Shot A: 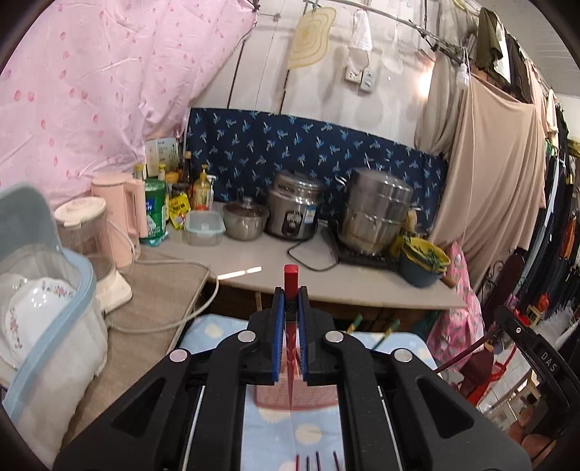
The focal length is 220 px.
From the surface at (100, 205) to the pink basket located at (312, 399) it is 0.575 metres.
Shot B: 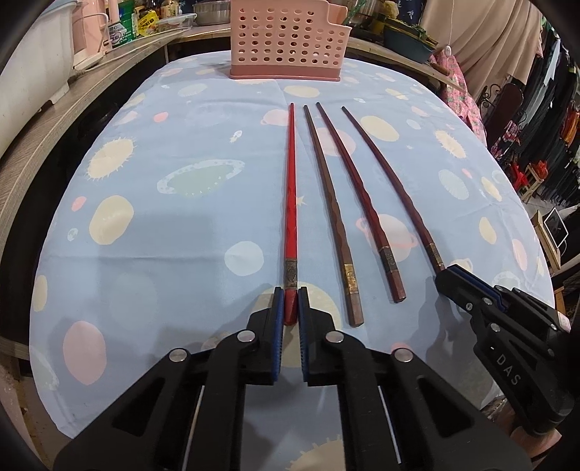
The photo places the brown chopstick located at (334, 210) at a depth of 0.160 metres.
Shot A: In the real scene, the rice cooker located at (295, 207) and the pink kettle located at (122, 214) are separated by 0.618 metres, point to point.
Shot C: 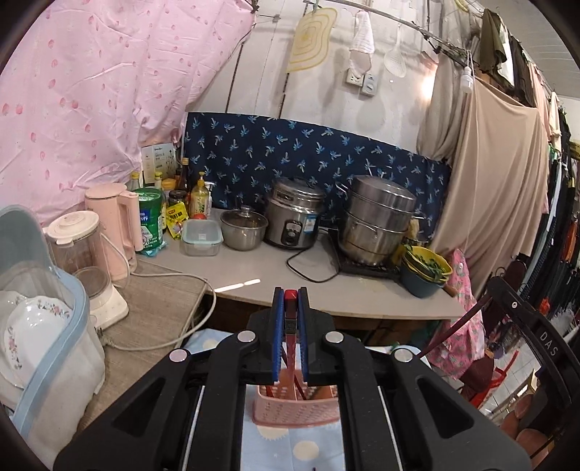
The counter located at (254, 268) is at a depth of 0.754 metres.
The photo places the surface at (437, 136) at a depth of 0.962 metres.
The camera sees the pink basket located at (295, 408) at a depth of 0.277 metres.
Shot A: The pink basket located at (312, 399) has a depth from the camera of 0.326 metres.
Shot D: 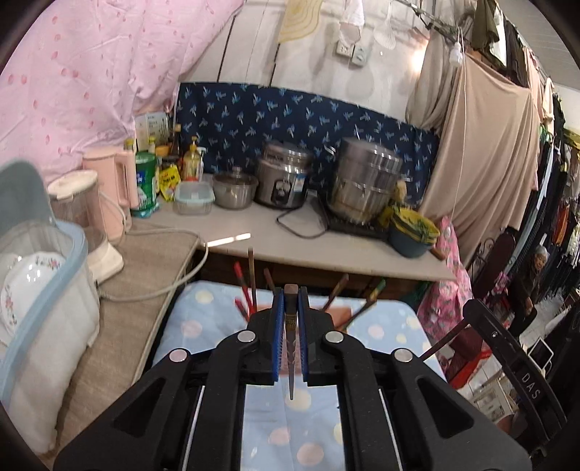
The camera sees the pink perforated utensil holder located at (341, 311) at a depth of 0.392 metres.
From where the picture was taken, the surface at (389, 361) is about 0.062 metres away.
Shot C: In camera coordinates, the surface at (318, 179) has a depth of 1.070 metres.
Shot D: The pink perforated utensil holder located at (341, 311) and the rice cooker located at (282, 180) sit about 0.603 metres from each other.
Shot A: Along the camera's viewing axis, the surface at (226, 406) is 0.044 metres out.
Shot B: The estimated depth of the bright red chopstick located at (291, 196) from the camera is 0.164 metres.
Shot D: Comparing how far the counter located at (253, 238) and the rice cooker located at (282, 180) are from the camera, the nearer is the counter.
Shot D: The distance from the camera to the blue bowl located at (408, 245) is 0.814 metres.
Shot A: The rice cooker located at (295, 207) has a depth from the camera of 0.866 metres.
